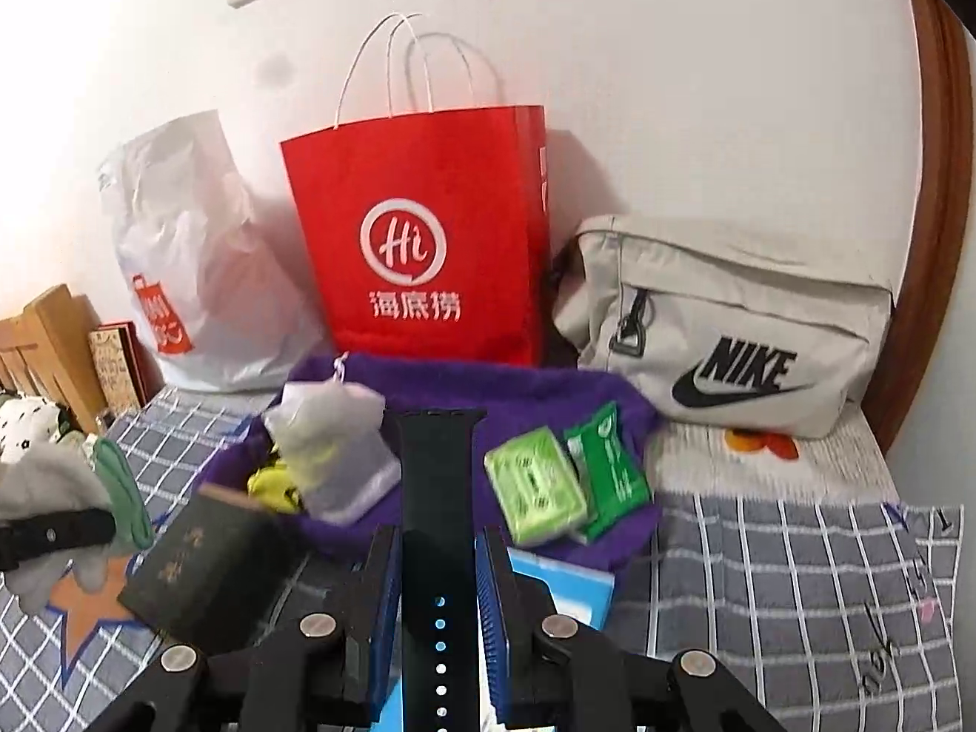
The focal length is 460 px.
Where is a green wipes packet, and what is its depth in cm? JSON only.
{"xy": [538, 492], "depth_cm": 31.0}
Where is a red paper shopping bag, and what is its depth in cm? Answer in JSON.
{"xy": [423, 215], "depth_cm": 37.0}
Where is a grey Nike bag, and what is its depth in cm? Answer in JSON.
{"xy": [732, 328], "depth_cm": 32.4}
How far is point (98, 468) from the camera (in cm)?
18.0
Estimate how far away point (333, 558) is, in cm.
32.7
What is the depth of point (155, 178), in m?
0.328
